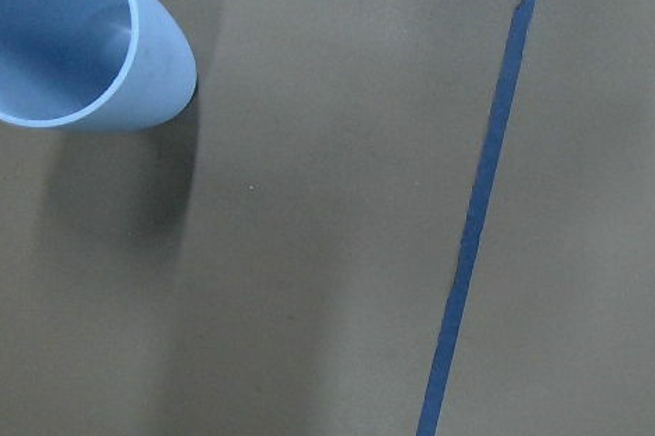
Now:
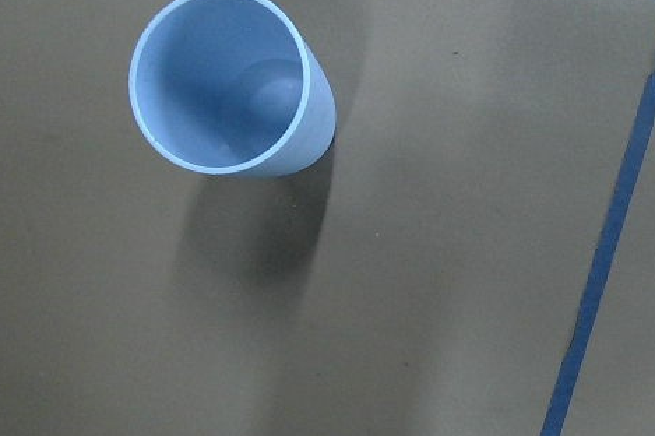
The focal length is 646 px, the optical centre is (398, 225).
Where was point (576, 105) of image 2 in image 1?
[445, 41]
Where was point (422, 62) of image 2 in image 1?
[285, 2]
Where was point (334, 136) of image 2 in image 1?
[196, 85]
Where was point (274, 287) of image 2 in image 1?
[147, 249]
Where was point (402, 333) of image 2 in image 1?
[285, 286]
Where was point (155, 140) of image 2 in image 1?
out of view
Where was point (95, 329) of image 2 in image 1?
out of view
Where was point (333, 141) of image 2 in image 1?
[195, 91]
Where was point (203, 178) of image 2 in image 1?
[59, 138]
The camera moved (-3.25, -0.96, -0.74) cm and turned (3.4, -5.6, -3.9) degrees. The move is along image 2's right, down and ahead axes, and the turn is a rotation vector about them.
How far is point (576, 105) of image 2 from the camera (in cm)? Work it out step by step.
In image 1: (445, 41)
Lens distortion: small
With the camera's turn undone = (445, 41) rotated by (-3.4, 5.6, 3.9) degrees = (519, 85)
Disparity in x = 519 − 576 = -57 px
Pixels from centre = 519 − 398 = 121 px
Depth = (focal length × move right − pixels from centre × move ahead) ÷ disparity = (646 × (-3.25) − 121 × (-0.74)) ÷ (-57) = (-2099.5 − (-89.54)) ÷ (-57) = -2009.96 ÷ (-57) = 35.3 cm
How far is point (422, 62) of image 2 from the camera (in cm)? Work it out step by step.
In image 1: (285, 2)
Lens distortion: small
With the camera's turn undone = (285, 2) rotated by (-3.4, 5.6, 3.9) degrees = (364, 41)
Disparity in x = 364 − 422 = -58 px
Pixels from centre = 364 − 398 = -34 px
Depth = (focal length × move right − pixels from centre × move ahead) ÷ disparity = (646 × (-3.25) − (-34) × (-0.74)) ÷ (-58) = (-2099.5 − 25.16) ÷ (-58) = -2124.66 ÷ (-58) = 36.6 cm
